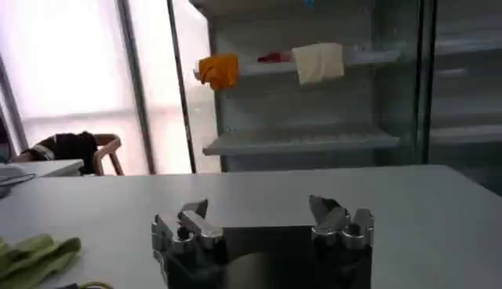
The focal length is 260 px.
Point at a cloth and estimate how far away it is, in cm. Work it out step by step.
Position in the image: (318, 57)
Endpoints: (297, 67), (342, 58)
Apparent size = sqrt((342 - 297)**2 + (67 - 58)**2) = 46 px
True size ~ 18.8 cm
Depth = focal length * true size / apparent size = 260 * 18.8 / 46 = 106.3 cm
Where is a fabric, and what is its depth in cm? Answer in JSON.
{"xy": [39, 257], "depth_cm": 35.1}
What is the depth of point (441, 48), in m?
1.030
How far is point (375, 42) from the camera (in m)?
1.362
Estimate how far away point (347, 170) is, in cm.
63.0
